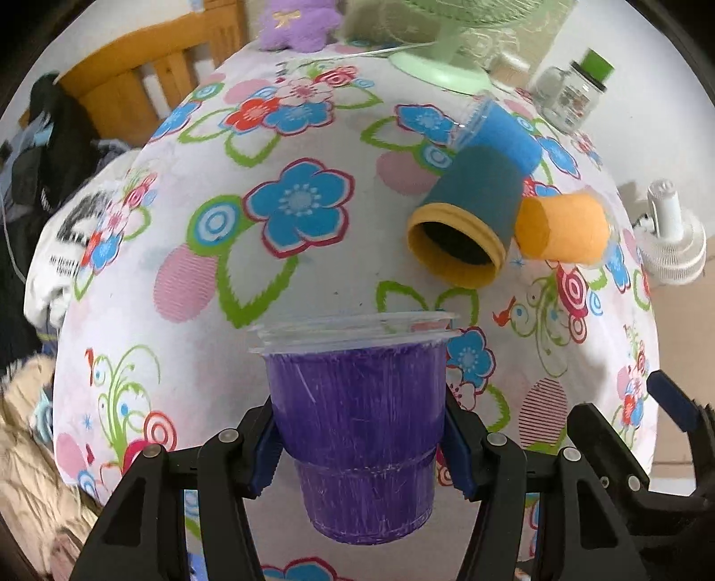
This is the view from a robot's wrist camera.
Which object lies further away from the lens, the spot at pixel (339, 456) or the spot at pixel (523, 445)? the spot at pixel (523, 445)
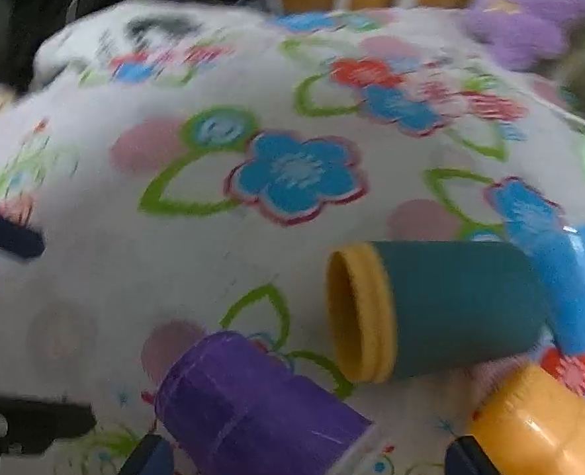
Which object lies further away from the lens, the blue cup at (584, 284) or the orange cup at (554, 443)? the blue cup
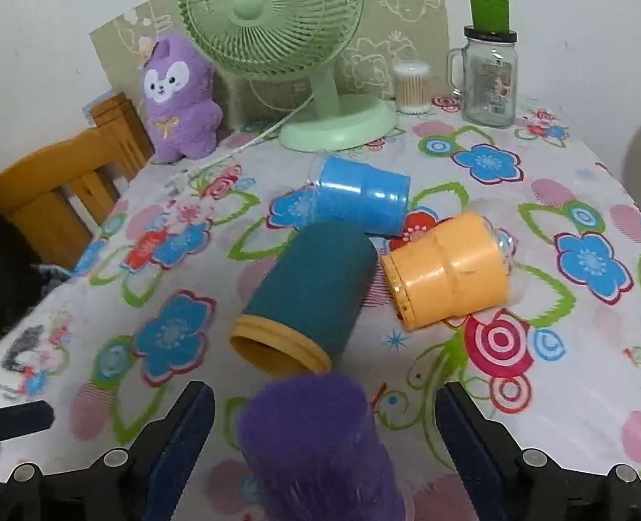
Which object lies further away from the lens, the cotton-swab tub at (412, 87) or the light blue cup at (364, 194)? the cotton-swab tub
